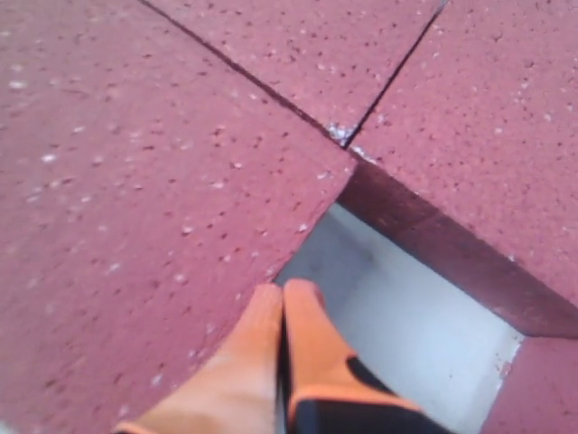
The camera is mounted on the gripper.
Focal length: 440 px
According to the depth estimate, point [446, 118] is sixteen centimetres from the camera.
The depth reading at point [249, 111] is fourteen centimetres.
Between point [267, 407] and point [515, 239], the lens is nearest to point [267, 407].
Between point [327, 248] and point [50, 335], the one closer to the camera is point [50, 335].
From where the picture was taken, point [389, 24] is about sixteen centimetres away.
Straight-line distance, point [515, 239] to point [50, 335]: fifteen centimetres.
